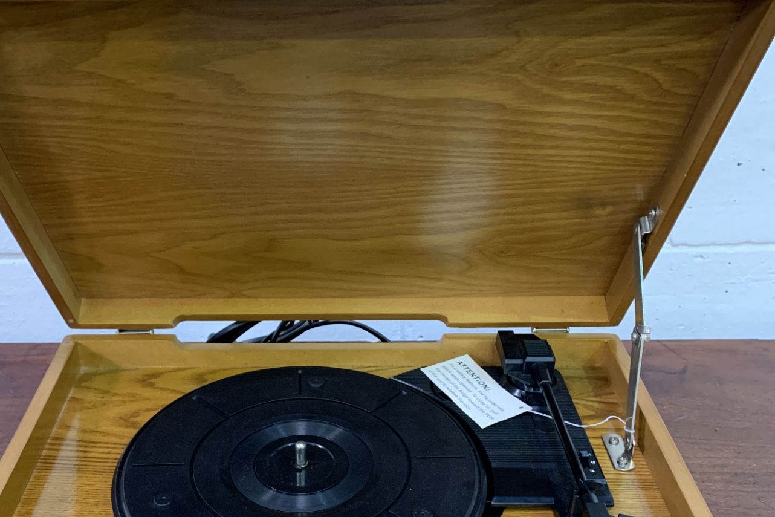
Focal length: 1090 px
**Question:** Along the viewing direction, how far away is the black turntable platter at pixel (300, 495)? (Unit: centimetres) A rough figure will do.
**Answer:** 62 cm

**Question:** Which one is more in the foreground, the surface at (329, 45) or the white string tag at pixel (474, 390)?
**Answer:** the surface at (329, 45)

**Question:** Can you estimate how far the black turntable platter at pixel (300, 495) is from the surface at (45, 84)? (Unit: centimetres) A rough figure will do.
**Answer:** 27 cm

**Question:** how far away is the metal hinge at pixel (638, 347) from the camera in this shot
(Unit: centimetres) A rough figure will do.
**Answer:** 66 cm

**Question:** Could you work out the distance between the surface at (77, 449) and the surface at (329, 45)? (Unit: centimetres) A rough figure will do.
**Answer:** 30 cm

